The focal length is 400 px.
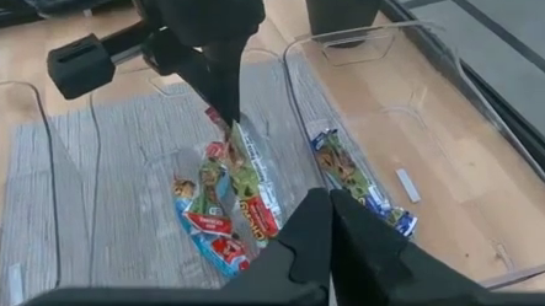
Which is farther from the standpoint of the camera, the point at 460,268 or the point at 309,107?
the point at 309,107

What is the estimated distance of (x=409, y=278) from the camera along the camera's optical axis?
2.40 inches

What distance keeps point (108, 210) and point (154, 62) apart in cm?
19.7

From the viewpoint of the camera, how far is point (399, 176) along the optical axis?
405 mm

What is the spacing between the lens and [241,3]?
0.226 meters

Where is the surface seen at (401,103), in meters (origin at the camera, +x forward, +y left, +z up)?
(0.469, -0.154, 0.059)

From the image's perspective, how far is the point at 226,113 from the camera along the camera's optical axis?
311 millimetres

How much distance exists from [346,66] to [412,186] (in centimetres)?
19.3

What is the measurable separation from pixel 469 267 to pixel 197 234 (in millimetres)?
239

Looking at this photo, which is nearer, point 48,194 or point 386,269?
point 386,269

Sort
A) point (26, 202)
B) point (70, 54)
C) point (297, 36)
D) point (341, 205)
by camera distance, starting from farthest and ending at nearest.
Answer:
1. point (297, 36)
2. point (26, 202)
3. point (70, 54)
4. point (341, 205)

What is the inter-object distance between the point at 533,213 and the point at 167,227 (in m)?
0.348

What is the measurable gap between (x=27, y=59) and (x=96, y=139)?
204 mm

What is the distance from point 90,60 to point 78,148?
0.245 meters

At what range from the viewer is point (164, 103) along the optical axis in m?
0.486

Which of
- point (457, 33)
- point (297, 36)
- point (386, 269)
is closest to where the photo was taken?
point (386, 269)

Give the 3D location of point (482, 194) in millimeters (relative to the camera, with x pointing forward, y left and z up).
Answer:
(387, -209, -41)

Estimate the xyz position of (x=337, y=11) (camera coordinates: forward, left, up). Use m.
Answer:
(0.488, -0.081, 0.176)

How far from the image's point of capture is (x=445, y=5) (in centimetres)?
207.8

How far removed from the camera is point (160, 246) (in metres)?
0.368

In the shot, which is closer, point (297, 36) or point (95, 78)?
point (95, 78)

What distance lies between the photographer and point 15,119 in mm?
480

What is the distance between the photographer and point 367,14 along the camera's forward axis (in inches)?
19.55
